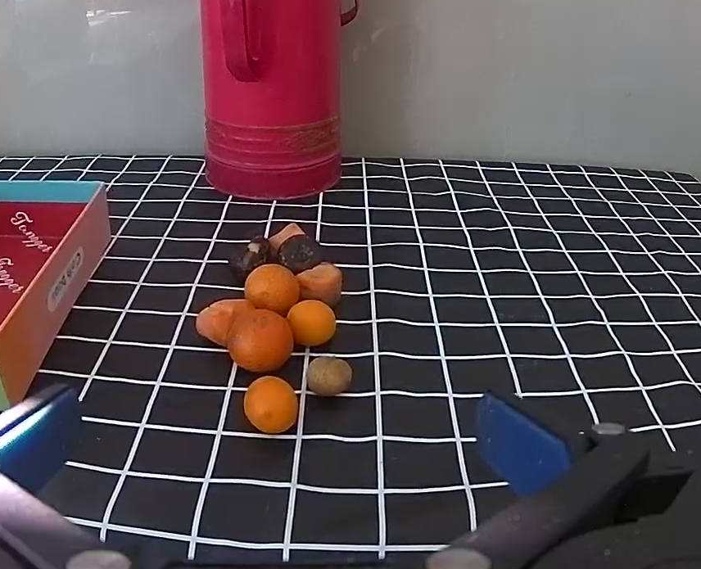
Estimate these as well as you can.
What's the distance from my viewpoint to the black tablecloth at 583,315 (cm)? 44.7 centimetres
Looking at this photo, what's the depth of the tall red thermos at 272,20 (cm)? 50.6 centimetres
For this image, is the camera closer to the surface at 599,128 or not, when compared with the surface at 249,329? Yes or no? no
I'd like the distance from the camera to the brownish round fruit at 329,374. (Unit: cm) 35.4 centimetres
The surface at 662,9 vs the surface at 517,359, which is nearer the lens? the surface at 517,359
